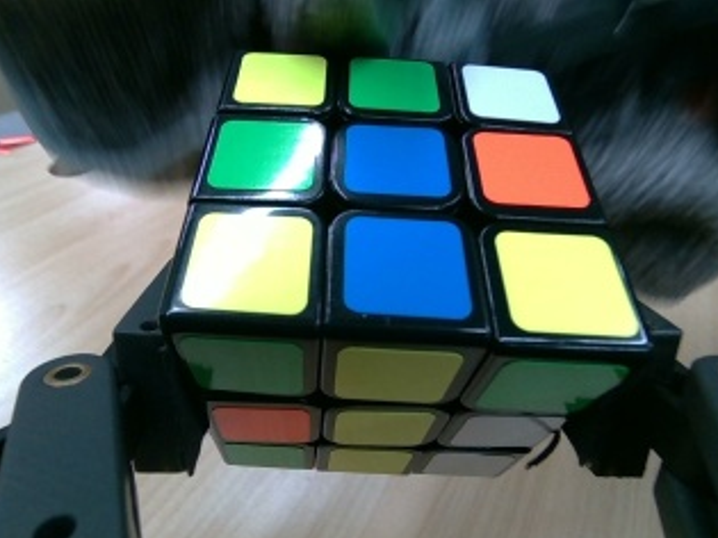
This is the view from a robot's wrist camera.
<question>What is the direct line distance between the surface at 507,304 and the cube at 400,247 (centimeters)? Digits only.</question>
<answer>1.7</answer>
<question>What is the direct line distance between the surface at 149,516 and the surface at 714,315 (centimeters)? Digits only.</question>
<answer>32.9</answer>
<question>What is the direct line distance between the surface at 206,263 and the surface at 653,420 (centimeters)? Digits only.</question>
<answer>7.0</answer>
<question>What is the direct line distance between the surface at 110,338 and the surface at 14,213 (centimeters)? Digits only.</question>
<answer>17.9</answer>
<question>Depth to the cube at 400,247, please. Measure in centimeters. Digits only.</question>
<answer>7.5</answer>
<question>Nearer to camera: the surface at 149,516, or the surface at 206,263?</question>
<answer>surface at 206,263</answer>
